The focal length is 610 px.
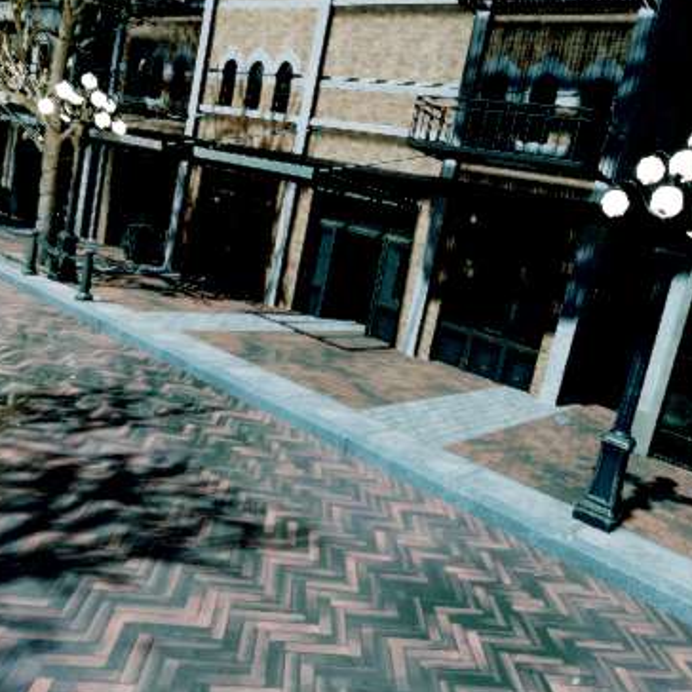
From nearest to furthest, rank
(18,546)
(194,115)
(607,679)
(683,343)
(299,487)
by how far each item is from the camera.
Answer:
(607,679) < (18,546) < (299,487) < (683,343) < (194,115)

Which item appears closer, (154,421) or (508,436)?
(154,421)

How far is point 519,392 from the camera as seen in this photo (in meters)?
10.4

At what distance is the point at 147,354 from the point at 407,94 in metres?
7.03

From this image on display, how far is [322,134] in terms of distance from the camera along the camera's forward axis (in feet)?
43.8

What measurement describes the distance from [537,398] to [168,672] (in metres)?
8.07

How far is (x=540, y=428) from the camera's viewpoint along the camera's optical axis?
27.6 feet

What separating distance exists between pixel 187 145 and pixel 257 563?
1391 cm

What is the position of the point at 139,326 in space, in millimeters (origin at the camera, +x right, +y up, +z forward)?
(-3016, 314, 9845)

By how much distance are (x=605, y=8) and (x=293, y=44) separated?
7.19m

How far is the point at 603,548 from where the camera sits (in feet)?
16.4

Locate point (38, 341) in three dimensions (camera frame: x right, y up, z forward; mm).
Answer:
(-3849, 74, 8598)

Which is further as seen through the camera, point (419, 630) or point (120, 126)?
point (120, 126)

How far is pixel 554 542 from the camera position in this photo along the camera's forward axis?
5032 millimetres

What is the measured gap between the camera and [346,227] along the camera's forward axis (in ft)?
42.9

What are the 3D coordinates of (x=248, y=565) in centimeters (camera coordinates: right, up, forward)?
(-62, -147, 428)

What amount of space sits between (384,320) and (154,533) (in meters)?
8.52

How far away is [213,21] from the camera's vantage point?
1563 cm

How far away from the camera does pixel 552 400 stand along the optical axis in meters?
9.79

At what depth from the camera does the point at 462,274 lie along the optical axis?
1140 cm

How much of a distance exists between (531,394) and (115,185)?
46.7 ft

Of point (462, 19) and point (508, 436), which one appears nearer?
point (508, 436)

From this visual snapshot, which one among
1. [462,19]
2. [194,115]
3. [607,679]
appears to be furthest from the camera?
[194,115]
